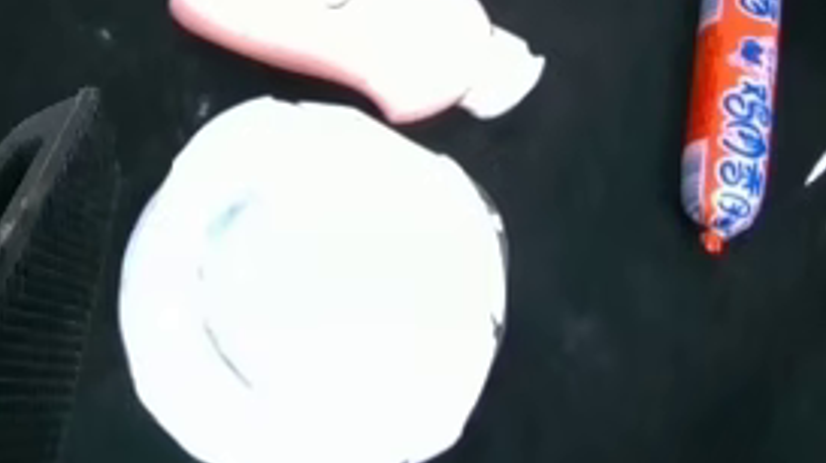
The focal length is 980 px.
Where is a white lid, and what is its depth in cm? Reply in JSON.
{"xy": [512, 65], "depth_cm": 31.2}
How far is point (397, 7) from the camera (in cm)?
29.8
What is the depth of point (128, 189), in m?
0.275
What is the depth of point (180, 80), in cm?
29.3
